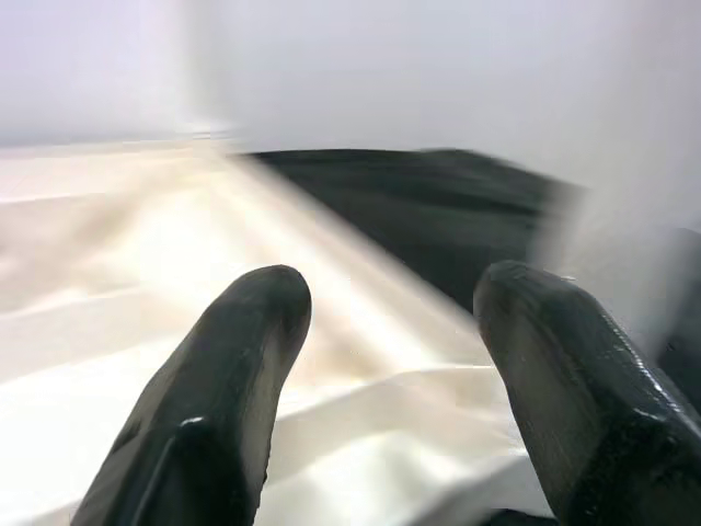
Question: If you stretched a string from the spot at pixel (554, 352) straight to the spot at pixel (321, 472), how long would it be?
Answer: 11.4 cm

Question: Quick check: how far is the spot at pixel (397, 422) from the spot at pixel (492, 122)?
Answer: 65.5 cm

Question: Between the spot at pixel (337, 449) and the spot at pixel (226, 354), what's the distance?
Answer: 11.1 cm

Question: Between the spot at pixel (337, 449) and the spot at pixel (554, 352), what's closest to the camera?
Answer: the spot at pixel (554, 352)

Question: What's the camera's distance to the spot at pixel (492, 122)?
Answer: 71.9 cm

